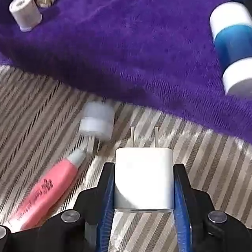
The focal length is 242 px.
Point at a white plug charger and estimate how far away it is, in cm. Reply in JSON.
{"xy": [144, 180], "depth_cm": 10.3}
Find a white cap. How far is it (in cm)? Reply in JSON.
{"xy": [96, 122], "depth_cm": 15.7}
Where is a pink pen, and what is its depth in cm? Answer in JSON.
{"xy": [49, 192], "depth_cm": 14.6}
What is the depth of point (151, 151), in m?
0.109
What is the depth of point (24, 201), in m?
0.144
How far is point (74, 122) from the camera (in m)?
0.183
